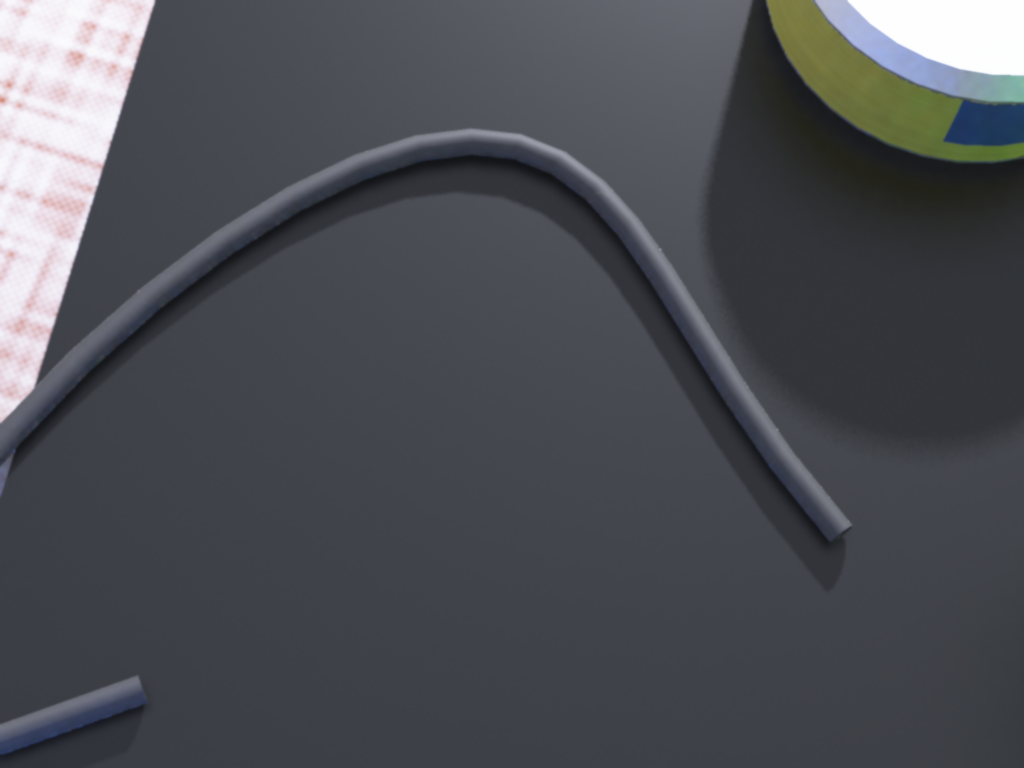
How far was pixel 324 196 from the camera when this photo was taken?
478 millimetres

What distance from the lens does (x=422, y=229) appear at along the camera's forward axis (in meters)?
0.480

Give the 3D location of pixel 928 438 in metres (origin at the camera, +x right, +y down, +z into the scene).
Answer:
(0.084, 0.011, 0.469)

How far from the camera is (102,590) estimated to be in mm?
449

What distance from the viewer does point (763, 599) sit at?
1.493 feet

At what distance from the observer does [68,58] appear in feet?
1.618

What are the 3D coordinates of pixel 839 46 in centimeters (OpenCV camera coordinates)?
(6.7, -6.9, 47.1)

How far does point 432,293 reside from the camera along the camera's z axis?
47.5 centimetres

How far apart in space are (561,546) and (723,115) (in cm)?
10.3

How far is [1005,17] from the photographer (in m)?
0.465

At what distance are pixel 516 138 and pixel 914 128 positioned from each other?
0.270 ft

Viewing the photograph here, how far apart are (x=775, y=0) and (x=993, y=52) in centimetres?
5.2

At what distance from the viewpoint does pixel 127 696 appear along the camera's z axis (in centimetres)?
43.6

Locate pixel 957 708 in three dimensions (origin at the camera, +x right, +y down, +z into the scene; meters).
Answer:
(0.086, 0.063, 0.449)

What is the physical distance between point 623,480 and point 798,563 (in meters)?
0.038

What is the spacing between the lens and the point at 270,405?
1.523 feet

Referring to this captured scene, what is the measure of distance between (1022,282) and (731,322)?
0.205 ft
